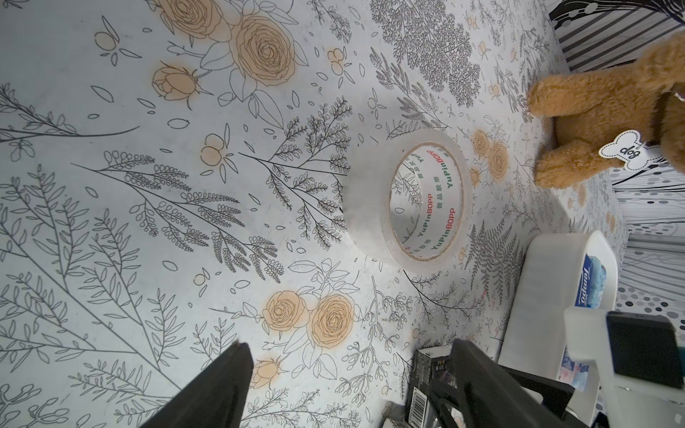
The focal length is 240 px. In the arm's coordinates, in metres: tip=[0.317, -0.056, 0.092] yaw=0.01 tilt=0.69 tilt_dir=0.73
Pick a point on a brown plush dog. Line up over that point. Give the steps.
Brown plush dog: pixel (600, 103)
Going straight down, the gripper lands at: (282, 290)
Offset right in the picture ≈ 0.362 m
Offset up in the picture ≈ 0.169 m
Picture right, in the arm's axes = (cos(yaw), sin(yaw)) = (cos(0.01), sin(0.01)) = (1.000, 0.010)
Picture up, in the arm's axes = (-sin(yaw), cos(yaw)) = (-0.010, 1.000)
Move = offset right × picture right + offset up × picture up = 0.362 × (1.000, 0.010) + 0.169 × (-0.010, 1.000) = (0.360, 0.173) m
New position = tip + move = (0.317, -0.056) + (0.360, 0.173) = (0.677, 0.117) m
Length of the move = √(0.360² + 0.173²) = 0.399 m
Lined up before moving (within 0.02 m)? 0.399 ≥ 0.02, so no
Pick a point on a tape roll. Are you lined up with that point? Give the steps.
Tape roll: pixel (439, 180)
Going straight down, the gripper lands at: (282, 290)
Offset right in the picture ≈ 0.129 m
Offset up in the picture ≈ 0.075 m
Picture right, in the arm's axes = (cos(yaw), sin(yaw)) = (cos(0.01), sin(0.01)) = (1.000, 0.010)
Picture up, in the arm's axes = (-sin(yaw), cos(yaw)) = (-0.010, 1.000)
Move = offset right × picture right + offset up × picture up = 0.129 × (1.000, 0.010) + 0.075 × (-0.010, 1.000) = (0.128, 0.076) m
New position = tip + move = (0.317, -0.056) + (0.128, 0.076) = (0.445, 0.020) m
Length of the move = √(0.128² + 0.076²) = 0.149 m
Lined up (within 0.02 m)? 0.149 ≥ 0.02, so no
